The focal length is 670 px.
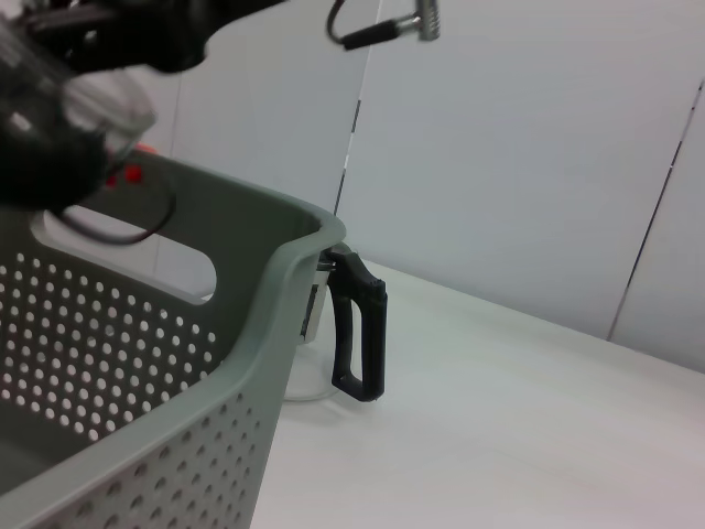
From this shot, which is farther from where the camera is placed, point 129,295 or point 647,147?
point 647,147

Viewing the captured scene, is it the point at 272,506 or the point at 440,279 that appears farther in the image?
the point at 440,279

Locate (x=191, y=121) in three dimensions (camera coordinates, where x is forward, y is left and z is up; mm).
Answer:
(573, 131, 125)

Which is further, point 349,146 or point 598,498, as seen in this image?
point 349,146

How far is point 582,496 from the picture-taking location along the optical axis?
1.555 ft

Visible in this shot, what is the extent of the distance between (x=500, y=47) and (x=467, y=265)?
0.268 metres

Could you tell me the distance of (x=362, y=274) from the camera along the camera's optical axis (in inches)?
18.76

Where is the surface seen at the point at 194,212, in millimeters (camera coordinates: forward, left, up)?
(309, 69, 26)

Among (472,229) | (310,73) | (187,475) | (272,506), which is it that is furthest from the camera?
(472,229)

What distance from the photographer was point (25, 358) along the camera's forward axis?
1.187 feet

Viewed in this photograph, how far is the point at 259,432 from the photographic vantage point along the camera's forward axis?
10.03 inches

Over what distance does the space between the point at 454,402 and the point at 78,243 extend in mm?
324

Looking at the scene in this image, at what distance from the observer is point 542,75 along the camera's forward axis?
2.609ft

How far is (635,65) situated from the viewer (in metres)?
0.762

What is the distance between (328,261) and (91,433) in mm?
198

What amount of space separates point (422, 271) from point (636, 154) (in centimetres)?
29.1

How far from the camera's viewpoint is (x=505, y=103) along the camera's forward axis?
815 mm

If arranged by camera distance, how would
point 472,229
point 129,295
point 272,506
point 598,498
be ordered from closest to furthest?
point 129,295 < point 272,506 < point 598,498 < point 472,229

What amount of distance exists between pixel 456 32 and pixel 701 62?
0.272m

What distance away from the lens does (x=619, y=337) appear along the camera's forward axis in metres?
0.826

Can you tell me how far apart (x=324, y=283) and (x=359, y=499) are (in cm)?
15.6

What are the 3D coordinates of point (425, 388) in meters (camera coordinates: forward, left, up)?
(0.577, -0.069, -0.103)

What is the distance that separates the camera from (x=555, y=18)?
778 millimetres
